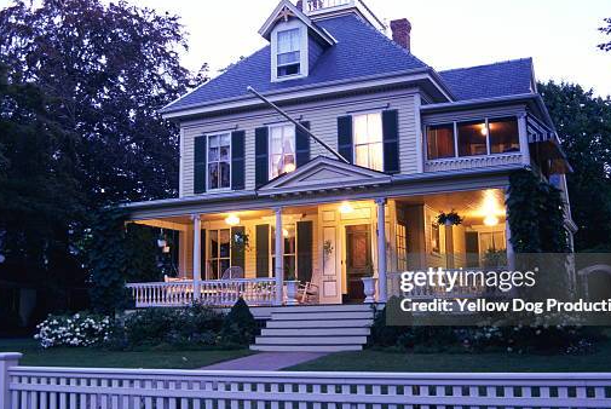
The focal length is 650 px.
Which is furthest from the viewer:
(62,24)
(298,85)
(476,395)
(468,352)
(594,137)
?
(594,137)

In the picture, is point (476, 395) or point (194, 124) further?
point (194, 124)

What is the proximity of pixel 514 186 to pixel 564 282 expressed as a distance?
2.24 m

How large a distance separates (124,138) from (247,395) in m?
22.9

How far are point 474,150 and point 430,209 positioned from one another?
6.90ft

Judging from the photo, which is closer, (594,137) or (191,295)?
(191,295)

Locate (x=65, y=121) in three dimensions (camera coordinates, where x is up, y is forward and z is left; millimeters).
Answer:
(3232, 25594, 9337)

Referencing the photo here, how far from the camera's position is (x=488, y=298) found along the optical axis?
1339cm

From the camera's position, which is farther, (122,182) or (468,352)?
(122,182)

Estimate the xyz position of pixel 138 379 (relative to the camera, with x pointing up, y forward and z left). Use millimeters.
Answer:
(-1465, 5479, 1398)

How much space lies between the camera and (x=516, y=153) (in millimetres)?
16782

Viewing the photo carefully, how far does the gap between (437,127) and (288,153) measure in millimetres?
4305

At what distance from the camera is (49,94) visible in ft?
78.9

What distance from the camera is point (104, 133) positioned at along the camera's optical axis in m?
26.4

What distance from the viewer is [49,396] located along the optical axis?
19.9 feet

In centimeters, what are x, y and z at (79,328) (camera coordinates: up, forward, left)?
(-309, 1630, 563)

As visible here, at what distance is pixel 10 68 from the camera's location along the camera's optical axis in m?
21.2

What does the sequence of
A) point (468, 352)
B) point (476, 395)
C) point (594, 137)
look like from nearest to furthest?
point (476, 395), point (468, 352), point (594, 137)

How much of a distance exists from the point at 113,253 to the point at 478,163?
10.3m

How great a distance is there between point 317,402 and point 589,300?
19.5 metres

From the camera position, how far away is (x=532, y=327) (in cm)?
1207

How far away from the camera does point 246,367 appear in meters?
11.2

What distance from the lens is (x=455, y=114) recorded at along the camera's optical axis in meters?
17.5
